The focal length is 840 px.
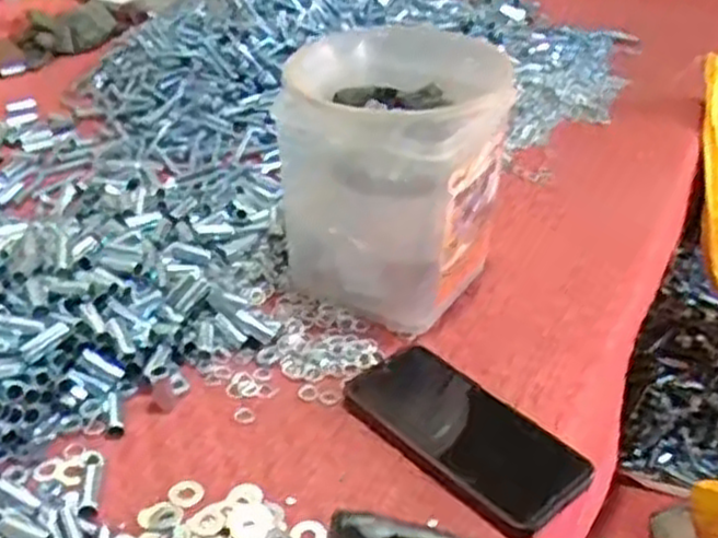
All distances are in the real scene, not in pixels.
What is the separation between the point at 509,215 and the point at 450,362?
22.8 centimetres

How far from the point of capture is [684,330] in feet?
3.934

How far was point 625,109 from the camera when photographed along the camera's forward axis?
100.3 cm

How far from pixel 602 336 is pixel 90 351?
0.388 m

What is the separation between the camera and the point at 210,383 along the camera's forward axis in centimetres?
61.7

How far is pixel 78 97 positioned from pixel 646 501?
871 millimetres

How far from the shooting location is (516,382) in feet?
2.015

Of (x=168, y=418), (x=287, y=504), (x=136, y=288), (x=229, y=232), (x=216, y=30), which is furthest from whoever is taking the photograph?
(x=216, y=30)

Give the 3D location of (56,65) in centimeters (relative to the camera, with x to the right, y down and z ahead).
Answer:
(-39.9, -26.9, 111.0)

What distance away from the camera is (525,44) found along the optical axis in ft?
3.774

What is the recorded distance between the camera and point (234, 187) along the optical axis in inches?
31.70

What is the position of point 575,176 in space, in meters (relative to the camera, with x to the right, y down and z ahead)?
(0.219, -0.094, 0.852)

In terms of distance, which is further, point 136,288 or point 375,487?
point 136,288

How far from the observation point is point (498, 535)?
508 millimetres

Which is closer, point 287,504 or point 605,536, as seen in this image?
point 287,504

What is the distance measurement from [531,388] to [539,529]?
127 millimetres

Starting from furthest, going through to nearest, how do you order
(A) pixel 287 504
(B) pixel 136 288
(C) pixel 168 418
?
(B) pixel 136 288, (C) pixel 168 418, (A) pixel 287 504

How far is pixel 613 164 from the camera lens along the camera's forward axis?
0.871 meters

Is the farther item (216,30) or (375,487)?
(216,30)

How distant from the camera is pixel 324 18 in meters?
1.077

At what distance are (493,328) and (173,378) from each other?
24.8cm

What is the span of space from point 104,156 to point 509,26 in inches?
24.28

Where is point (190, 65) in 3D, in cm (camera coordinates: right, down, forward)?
(-19.5, -23.7, 97.7)
